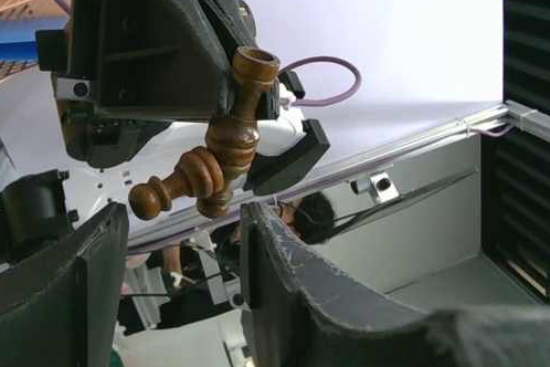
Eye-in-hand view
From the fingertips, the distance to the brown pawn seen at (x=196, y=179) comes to 1.1 centimetres.
